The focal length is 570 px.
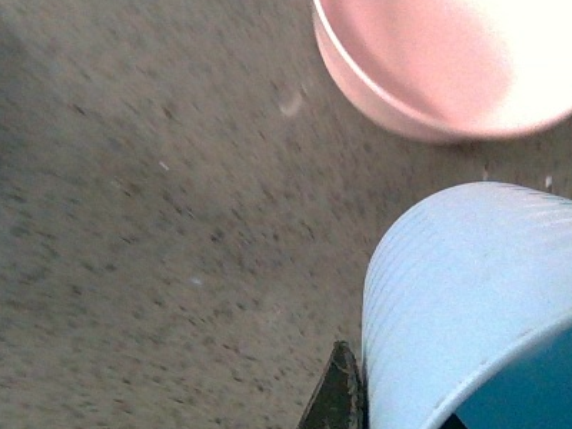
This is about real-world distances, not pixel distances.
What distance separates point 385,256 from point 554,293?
72 millimetres

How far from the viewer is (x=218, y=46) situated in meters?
0.23

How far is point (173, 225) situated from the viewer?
0.699 feet

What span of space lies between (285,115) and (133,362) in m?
0.11

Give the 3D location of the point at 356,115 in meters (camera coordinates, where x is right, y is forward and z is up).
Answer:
(0.029, 0.234, 0.041)

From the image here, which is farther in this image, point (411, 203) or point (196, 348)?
point (411, 203)

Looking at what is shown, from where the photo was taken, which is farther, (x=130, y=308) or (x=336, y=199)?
(x=336, y=199)

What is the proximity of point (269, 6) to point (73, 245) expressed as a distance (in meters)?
0.12

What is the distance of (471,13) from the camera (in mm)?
245

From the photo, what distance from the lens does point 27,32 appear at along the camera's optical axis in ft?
0.72

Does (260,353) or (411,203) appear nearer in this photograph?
(260,353)

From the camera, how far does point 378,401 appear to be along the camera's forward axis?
80 mm

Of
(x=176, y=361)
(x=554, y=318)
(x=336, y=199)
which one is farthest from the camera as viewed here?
(x=336, y=199)

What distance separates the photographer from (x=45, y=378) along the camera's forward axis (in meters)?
0.20

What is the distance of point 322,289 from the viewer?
21.8 cm

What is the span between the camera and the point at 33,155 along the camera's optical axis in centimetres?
21.0

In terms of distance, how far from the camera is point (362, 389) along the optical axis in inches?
3.40

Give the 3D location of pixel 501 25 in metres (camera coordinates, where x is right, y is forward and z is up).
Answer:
(0.094, 0.244, 0.083)

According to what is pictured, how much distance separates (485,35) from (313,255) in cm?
12.1

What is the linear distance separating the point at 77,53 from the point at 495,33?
17.1 centimetres

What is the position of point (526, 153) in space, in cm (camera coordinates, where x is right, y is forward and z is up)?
(10.6, 24.4, 2.7)

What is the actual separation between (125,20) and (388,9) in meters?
0.11

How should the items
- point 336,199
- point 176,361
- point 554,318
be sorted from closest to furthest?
point 554,318 → point 176,361 → point 336,199
